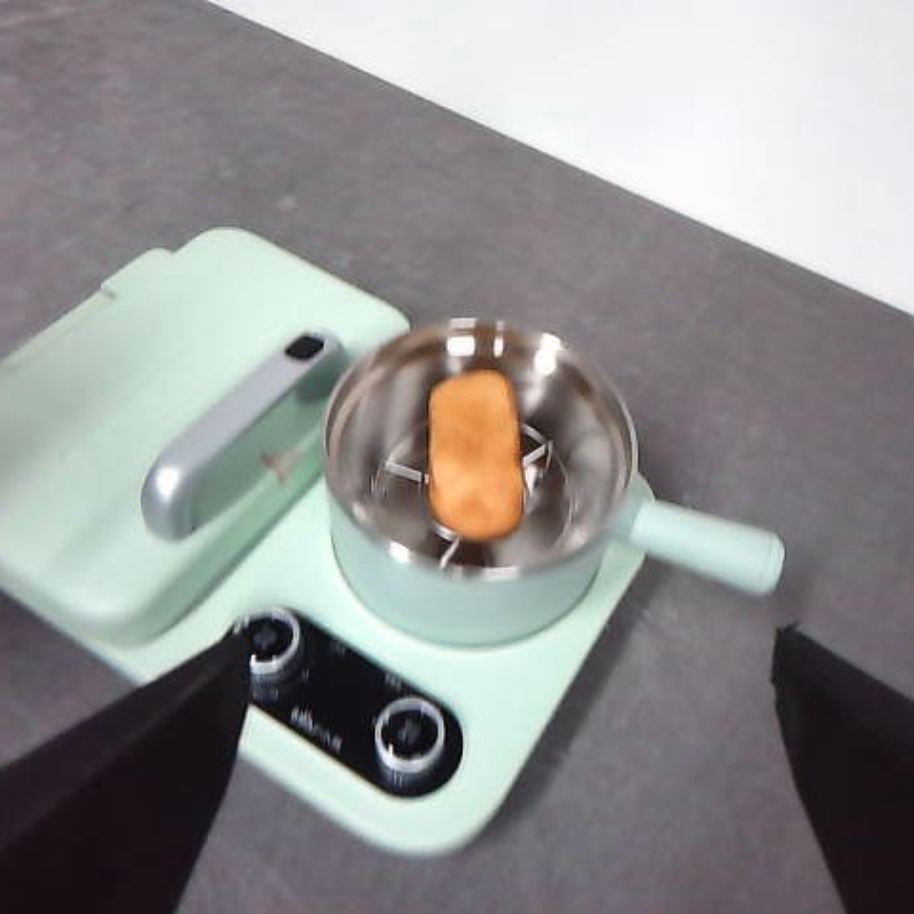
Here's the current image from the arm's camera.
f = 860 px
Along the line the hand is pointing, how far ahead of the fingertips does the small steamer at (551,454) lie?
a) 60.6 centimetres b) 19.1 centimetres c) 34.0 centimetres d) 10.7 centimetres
c
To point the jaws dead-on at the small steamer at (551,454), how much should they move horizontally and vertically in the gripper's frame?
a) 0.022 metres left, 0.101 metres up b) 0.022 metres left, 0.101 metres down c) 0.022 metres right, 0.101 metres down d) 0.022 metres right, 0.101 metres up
c
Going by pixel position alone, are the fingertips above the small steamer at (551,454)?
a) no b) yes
a
